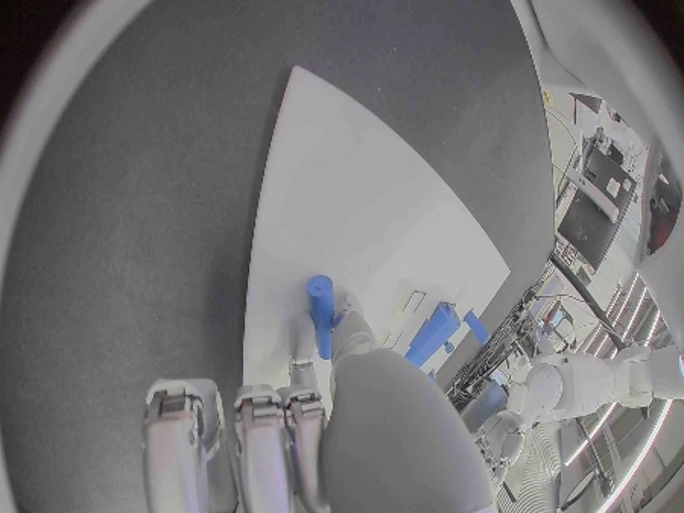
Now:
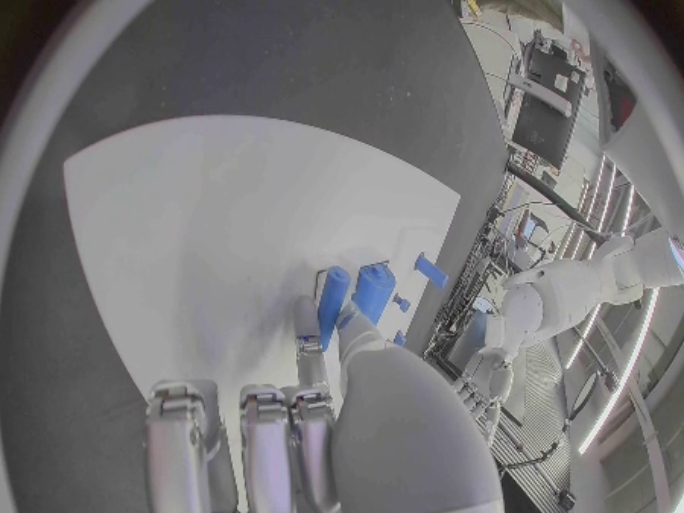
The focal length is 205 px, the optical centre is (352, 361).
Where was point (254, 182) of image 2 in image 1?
[403, 200]
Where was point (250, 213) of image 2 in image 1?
[391, 220]
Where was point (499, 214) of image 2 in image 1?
[534, 297]
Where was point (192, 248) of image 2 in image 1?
[348, 219]
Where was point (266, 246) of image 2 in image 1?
[389, 251]
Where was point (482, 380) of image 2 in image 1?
[496, 439]
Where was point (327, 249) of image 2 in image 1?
[420, 275]
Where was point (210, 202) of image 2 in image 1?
[374, 195]
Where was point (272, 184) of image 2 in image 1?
[411, 208]
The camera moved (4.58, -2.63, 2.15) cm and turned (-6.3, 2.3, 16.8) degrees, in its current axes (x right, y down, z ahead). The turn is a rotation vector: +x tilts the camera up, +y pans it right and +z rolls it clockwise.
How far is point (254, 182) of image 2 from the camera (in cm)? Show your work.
Match in image 1: (403, 200)
Lens distortion: too large to triangulate
Depth ≈ 7.5 cm
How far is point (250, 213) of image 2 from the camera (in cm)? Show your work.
Match in image 1: (391, 220)
Lens distortion: too large to triangulate
Depth ≈ 8.2 cm
